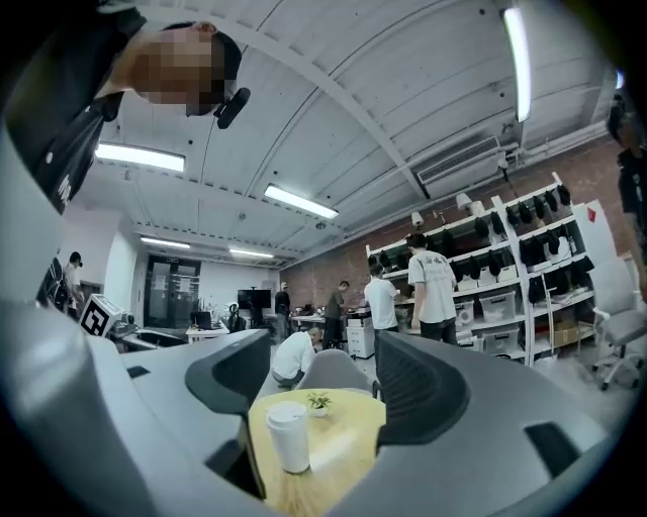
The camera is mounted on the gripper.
The scene depth at pixel (339, 157) is 1.79 meters.
As for pixel (364, 190) and pixel (267, 252), the farther away is pixel (267, 252).
The estimated depth of pixel (285, 298) from the camera is 3.83 meters.
The estimated depth of pixel (312, 153) from the camera is 1.72 meters.
